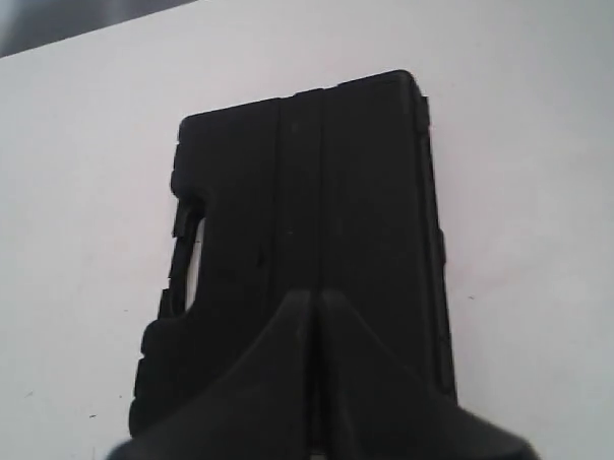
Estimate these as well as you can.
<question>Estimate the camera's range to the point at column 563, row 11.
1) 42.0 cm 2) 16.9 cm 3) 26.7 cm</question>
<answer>1) 42.0 cm</answer>
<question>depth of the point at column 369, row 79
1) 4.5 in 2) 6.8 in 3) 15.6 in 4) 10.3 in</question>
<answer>3) 15.6 in</answer>
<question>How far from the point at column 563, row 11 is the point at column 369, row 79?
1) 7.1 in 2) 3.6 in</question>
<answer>1) 7.1 in</answer>
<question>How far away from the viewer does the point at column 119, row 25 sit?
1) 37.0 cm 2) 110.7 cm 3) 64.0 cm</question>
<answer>3) 64.0 cm</answer>
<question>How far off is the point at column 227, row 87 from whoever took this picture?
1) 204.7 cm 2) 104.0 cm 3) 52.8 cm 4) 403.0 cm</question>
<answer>3) 52.8 cm</answer>
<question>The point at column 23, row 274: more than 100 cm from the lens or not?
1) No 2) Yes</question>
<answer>1) No</answer>
